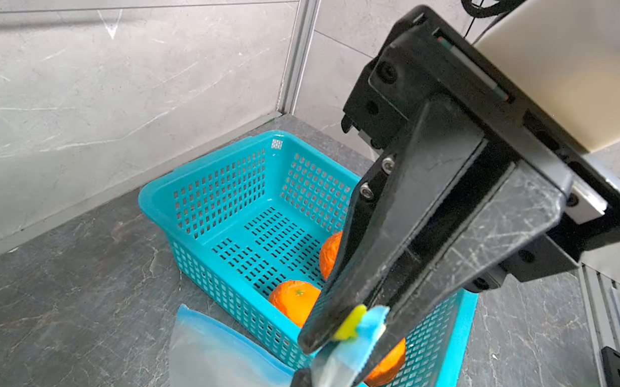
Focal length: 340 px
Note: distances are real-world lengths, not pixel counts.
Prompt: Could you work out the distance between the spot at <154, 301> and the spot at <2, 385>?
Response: Roughly 134 millimetres.

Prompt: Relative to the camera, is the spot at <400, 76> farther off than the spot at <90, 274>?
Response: No.

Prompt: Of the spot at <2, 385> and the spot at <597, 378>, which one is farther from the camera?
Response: The spot at <597, 378>.

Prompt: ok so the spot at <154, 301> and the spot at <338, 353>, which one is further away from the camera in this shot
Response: The spot at <154, 301>.

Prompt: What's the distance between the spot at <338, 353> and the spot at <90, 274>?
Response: Roughly 399 millimetres.

